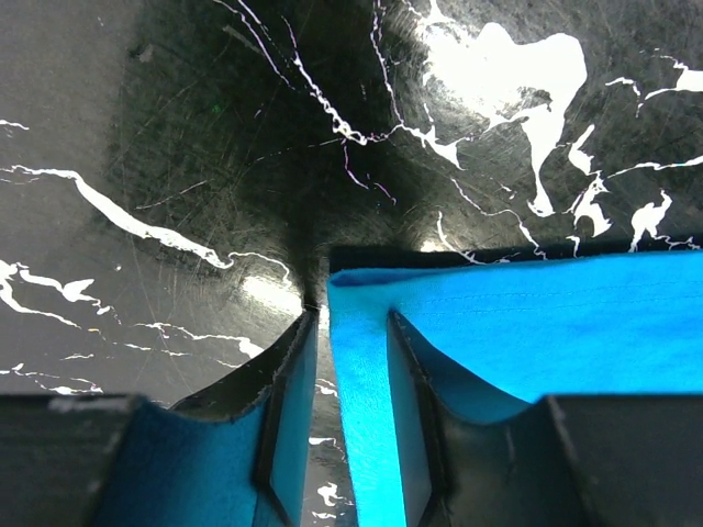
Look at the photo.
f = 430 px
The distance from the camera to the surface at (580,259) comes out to 14 centimeters.
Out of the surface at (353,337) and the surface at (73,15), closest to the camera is the surface at (73,15).
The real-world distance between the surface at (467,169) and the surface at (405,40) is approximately 4 centimeters.
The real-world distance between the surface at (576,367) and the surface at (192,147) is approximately 15 centimeters.
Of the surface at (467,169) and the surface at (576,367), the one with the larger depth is the surface at (576,367).
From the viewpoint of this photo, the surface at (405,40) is 10 centimeters away.
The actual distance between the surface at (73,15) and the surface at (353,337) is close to 12 centimeters.
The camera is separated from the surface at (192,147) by 11 centimeters.
